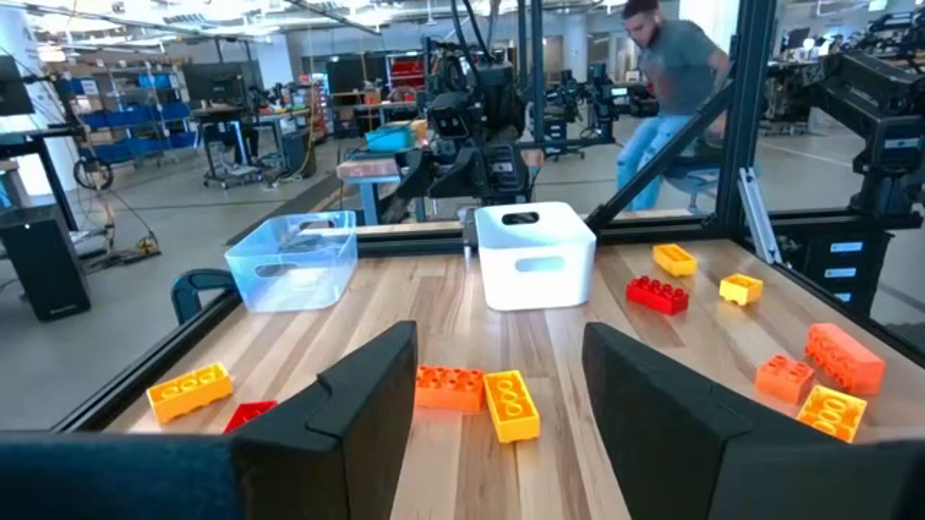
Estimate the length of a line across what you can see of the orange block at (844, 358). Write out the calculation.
Physical size ≈ 3.5 cm
Opposite edges: (831, 376), (856, 343)
Apparent size = √((856 - 831)² + (376 - 343)²) = 41 px
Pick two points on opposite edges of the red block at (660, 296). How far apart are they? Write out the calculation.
Physical size ≈ 6.9 cm
Opposite edges: (627, 285), (686, 305)
Apparent size = √((686 - 627)² + (305 - 285)²) = 62 px
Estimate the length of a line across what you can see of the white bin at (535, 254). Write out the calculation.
Physical size ≈ 13.1 cm
Opposite edges: (480, 260), (594, 251)
Apparent size = √((594 - 480)² + (260 - 251)²) = 114 px
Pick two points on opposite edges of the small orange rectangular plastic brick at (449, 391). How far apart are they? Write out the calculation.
Physical size ≈ 3.4 cm
Opposite edges: (448, 408), (451, 369)
Apparent size = √((451 - 448)² + (408 - 369)²) = 39 px
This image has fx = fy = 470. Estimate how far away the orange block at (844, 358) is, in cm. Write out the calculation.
Depth = focal length · physical size / apparent size = 470 · 3.5 / 41 = 40.1 cm
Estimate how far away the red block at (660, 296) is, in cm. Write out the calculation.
Depth = focal length · physical size / apparent size = 470 · 6.9 / 62 = 52.3 cm
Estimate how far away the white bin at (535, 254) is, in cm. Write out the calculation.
Depth = focal length · physical size / apparent size = 470 · 13.1 / 114 = 54.0 cm
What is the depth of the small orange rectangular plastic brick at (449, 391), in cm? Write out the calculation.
Depth = focal length · physical size / apparent size = 470 · 3.4 / 39 = 41.0 cm
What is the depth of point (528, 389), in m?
0.42
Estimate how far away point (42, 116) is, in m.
3.52
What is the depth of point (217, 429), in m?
0.40
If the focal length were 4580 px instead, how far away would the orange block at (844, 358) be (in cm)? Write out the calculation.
Depth = focal length · physical size / apparent size = 4580 · 3.5 / 41 = 391.0 cm
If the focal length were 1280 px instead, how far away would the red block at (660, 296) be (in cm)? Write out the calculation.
Depth = focal length · physical size / apparent size = 1280 · 6.9 / 62 = 142.5 cm
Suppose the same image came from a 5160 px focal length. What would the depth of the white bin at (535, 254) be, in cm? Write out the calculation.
Depth = focal length · physical size / apparent size = 5160 · 13.1 / 114 = 592.9 cm
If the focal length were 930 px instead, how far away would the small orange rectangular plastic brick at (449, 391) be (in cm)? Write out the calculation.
Depth = focal length · physical size / apparent size = 930 · 3.4 / 39 = 81.1 cm
